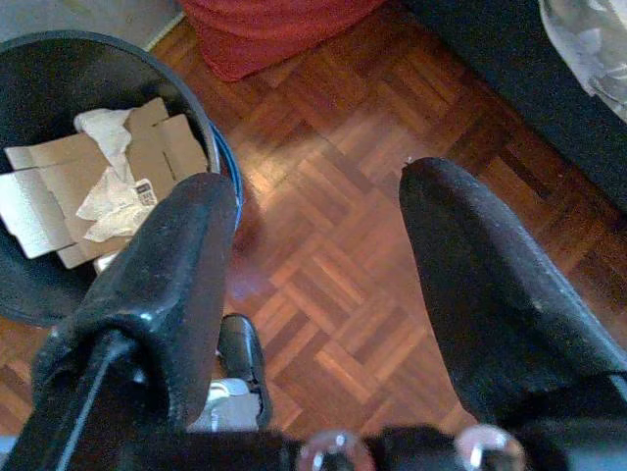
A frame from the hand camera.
Point (424, 20) is at a depth of 0.685 metres.
Point (162, 119) appears at a camera distance of 0.475 metres.
The distance from the camera to point (297, 63) comes out to 0.680 metres.
As the crow flies, point (297, 63) to point (162, 119) is 0.300 metres.
Judging by eye, point (313, 262) is 0.685 metres from the camera.
Point (271, 200) sits 0.687 metres from the camera.
